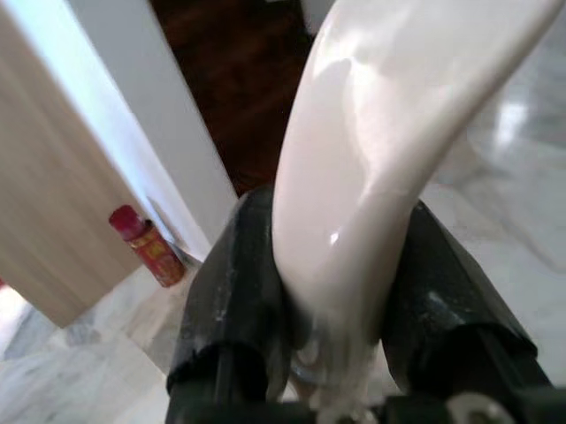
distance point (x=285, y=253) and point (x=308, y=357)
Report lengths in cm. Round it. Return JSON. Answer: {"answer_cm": 2}
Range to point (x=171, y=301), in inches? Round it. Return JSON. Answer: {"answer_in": 45}
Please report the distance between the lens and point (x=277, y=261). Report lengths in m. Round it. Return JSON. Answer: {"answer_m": 0.07}
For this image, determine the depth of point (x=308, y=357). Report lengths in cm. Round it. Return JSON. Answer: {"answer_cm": 7}
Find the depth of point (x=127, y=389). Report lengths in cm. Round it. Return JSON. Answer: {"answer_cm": 93}
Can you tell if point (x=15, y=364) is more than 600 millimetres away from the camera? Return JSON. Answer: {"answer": true}
